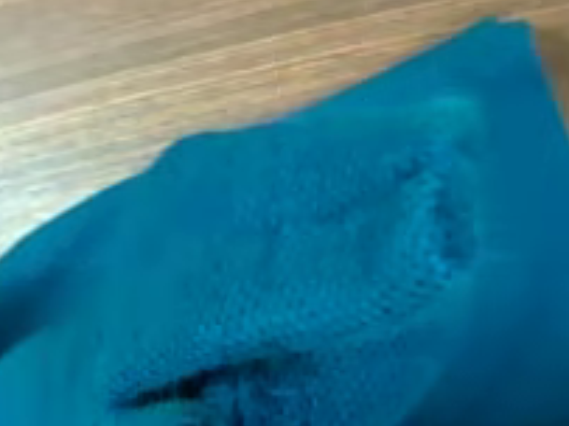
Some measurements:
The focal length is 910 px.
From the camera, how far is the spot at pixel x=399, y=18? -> I'd estimate 0.401 meters.
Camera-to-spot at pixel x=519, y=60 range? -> I'd estimate 0.370 meters.
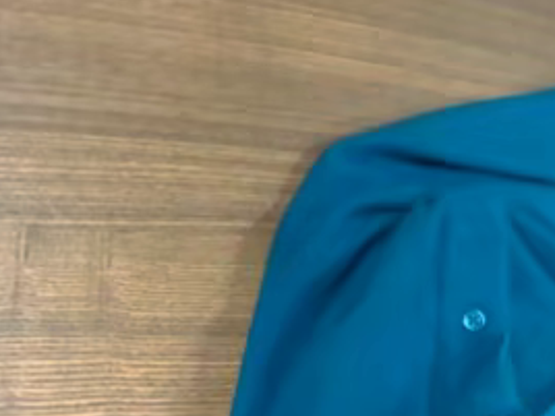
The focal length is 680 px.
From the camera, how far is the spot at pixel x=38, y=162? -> I'd estimate 0.322 meters.
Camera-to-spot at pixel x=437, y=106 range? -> I'd estimate 0.415 meters.
